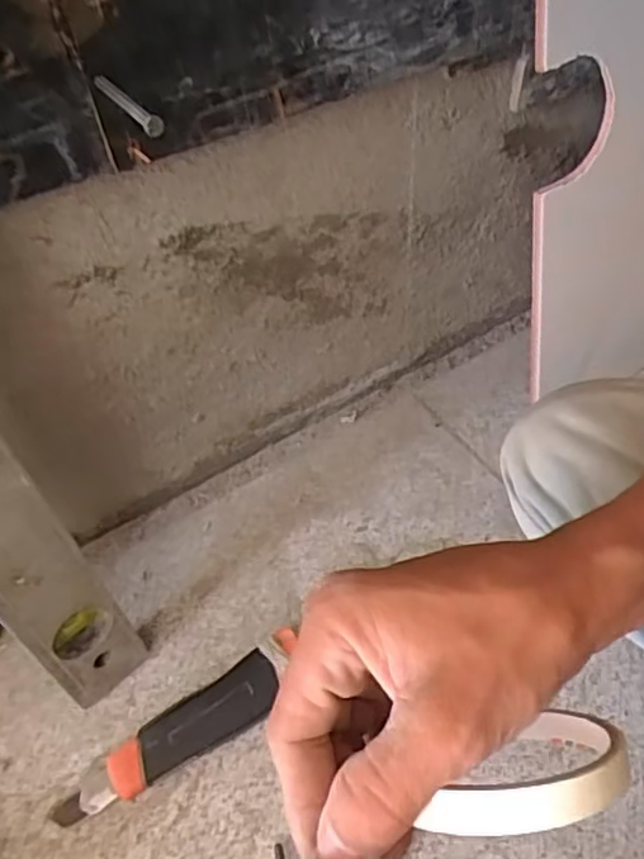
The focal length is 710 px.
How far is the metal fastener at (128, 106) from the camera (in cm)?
27.9
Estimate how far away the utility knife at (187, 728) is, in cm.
41.6
